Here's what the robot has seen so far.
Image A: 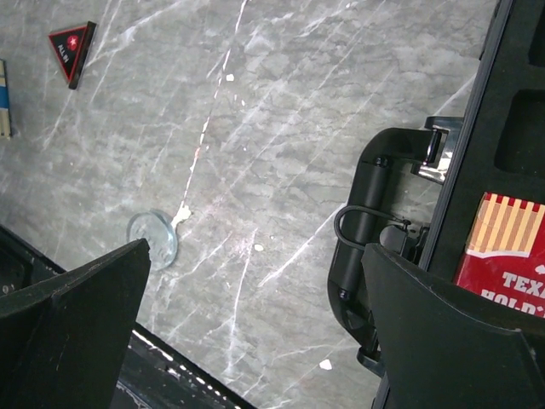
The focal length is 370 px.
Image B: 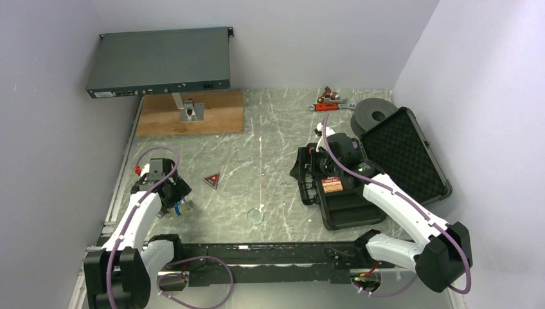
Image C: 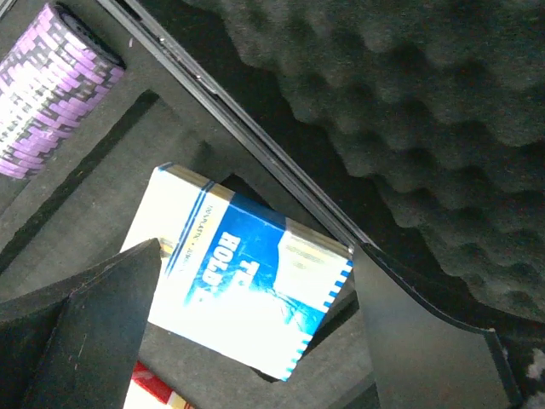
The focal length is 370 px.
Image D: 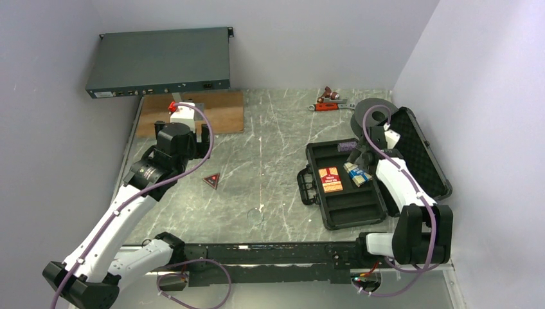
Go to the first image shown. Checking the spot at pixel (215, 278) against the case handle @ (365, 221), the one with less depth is the case handle @ (365, 221).
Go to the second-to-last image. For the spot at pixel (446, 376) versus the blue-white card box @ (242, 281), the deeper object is the blue-white card box @ (242, 281).
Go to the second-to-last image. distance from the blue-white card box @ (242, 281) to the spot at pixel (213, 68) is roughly 89 millimetres
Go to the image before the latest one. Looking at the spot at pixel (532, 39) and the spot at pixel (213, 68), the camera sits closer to the spot at pixel (532, 39).
